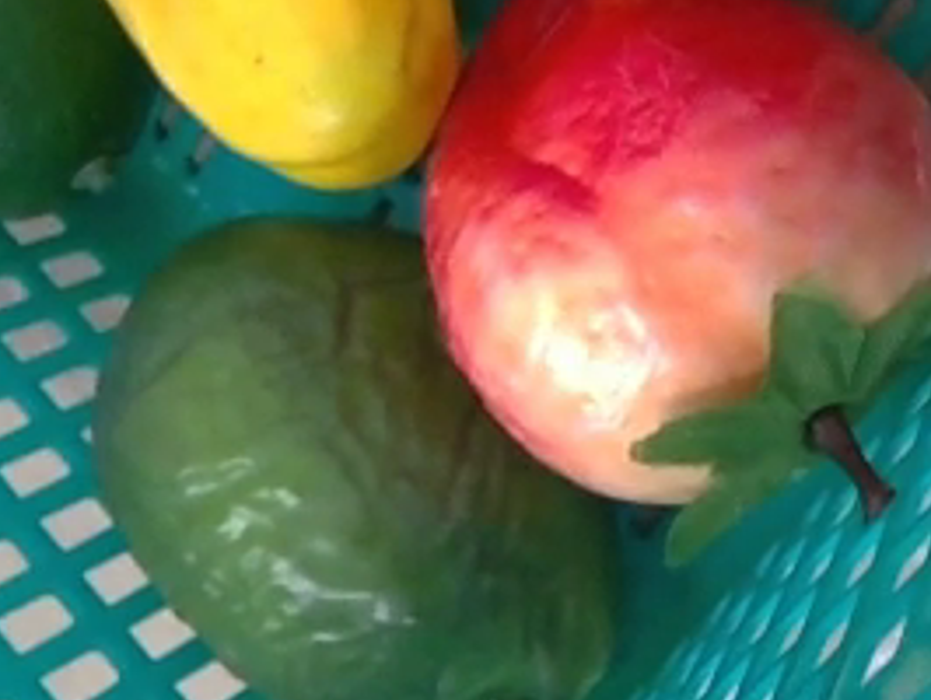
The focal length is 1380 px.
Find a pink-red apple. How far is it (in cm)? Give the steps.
Location: (680, 229)
Edge pixels: (467, 369), (843, 28)
Apparent size = sqrt((843 - 467)**2 + (369 - 28)**2) = 508 px
Actual size ~ 5.4 cm
Distance = focal length * actual size / apparent size = 1380 * 5.4 / 508 = 14.7 cm
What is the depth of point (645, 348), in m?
0.138
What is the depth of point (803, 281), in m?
0.137
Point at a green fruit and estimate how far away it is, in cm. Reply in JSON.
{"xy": [348, 474], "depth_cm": 16.0}
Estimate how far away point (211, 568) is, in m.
0.164
